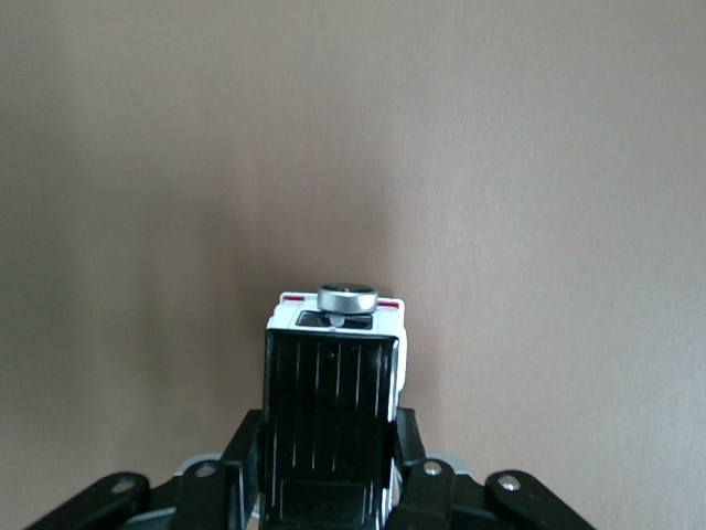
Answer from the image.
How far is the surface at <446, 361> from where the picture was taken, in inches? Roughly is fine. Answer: 7
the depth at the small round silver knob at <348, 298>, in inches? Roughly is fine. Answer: 6
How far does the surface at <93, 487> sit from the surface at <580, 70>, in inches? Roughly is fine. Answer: 8
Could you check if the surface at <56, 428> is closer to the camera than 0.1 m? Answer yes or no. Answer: no
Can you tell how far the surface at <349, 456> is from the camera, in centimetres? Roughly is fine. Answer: 13
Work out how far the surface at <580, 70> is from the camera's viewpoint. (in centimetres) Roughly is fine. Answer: 17
